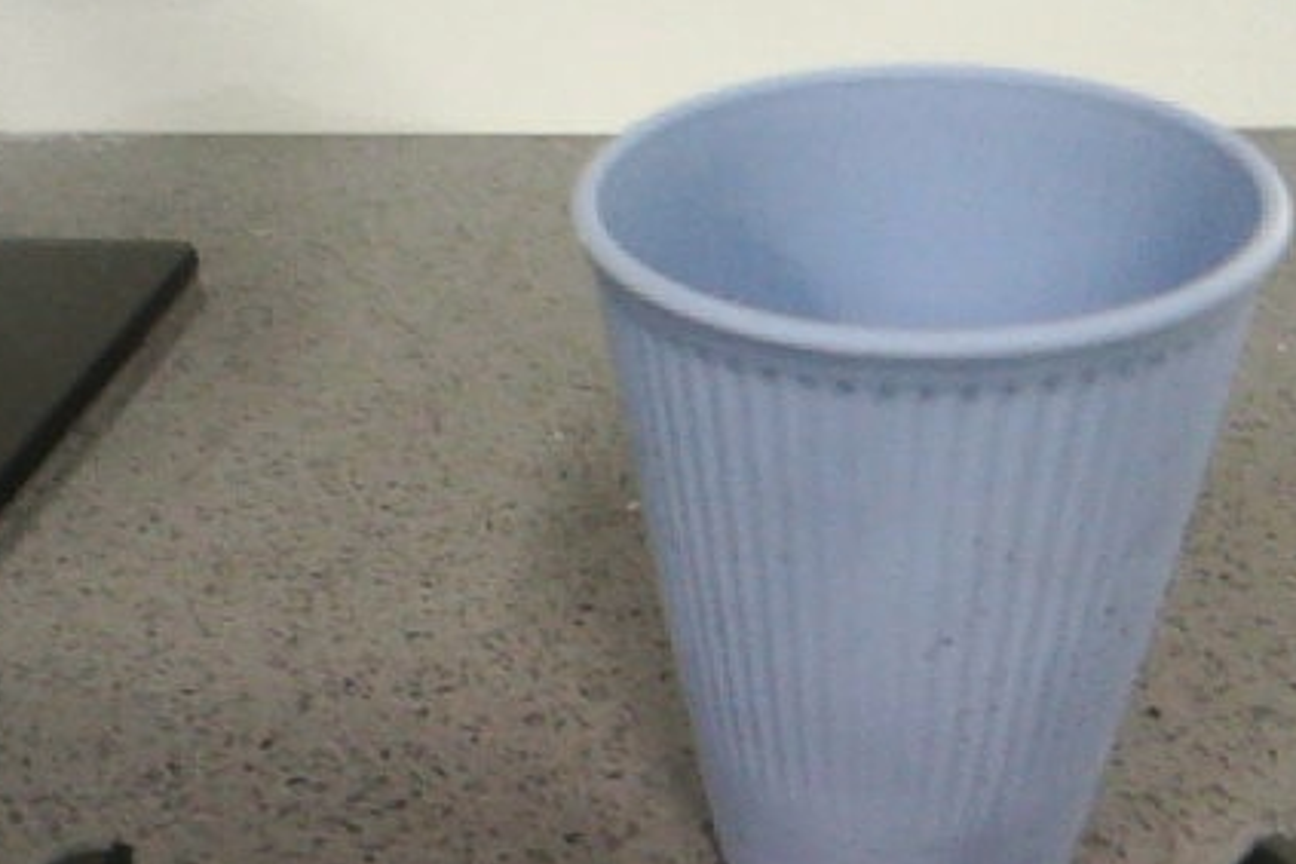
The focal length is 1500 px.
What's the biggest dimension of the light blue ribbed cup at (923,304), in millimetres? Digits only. 112
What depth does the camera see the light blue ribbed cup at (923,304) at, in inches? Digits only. 8.5
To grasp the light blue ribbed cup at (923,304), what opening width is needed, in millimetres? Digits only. 67
